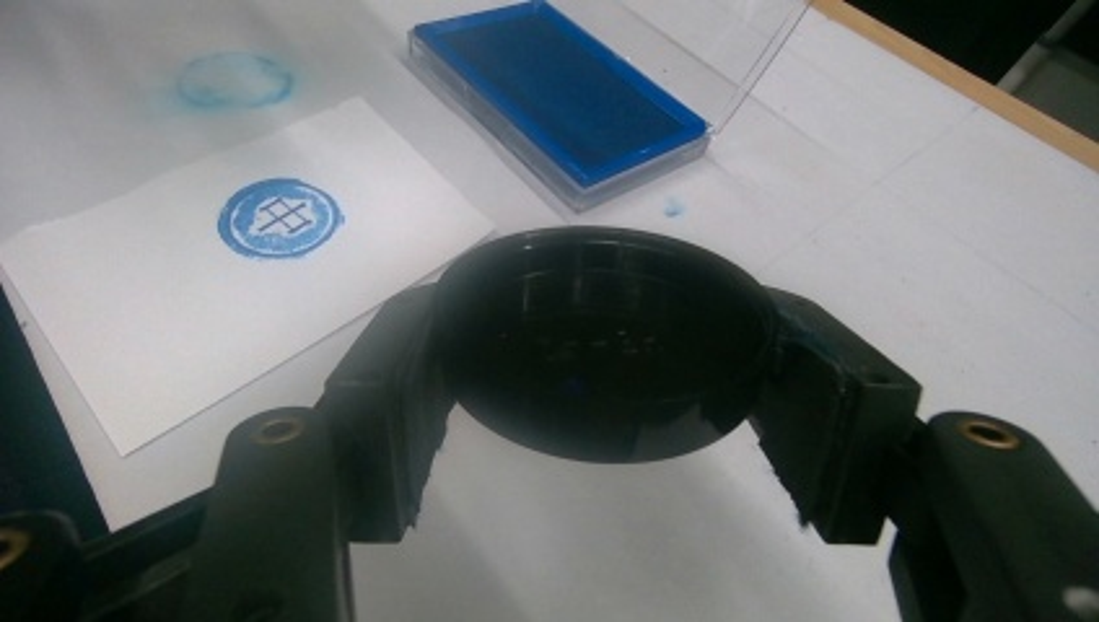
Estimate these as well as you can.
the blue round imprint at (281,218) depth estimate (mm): 214
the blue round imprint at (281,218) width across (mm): 44
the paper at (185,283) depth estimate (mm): 191
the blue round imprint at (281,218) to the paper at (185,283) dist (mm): 41
